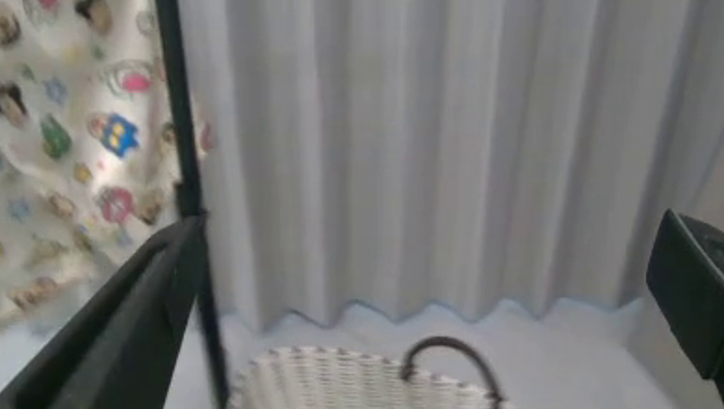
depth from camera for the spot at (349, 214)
approx. 1.52 meters
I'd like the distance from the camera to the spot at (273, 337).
approx. 1.58 meters
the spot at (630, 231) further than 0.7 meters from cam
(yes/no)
yes
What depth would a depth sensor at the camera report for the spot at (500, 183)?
approx. 1.47 meters
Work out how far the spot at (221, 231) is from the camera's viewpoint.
approx. 1.49 meters
